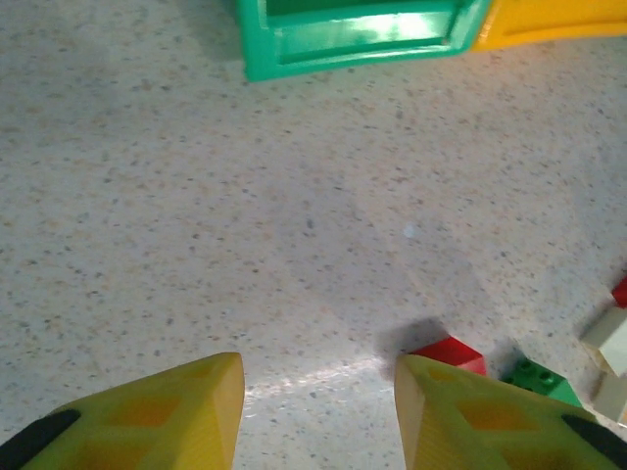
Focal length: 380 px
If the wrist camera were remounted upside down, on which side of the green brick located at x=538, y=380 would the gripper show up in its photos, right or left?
right
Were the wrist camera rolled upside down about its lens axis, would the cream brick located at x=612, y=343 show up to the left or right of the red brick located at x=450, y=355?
left
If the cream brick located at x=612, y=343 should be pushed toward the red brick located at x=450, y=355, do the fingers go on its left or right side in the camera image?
right
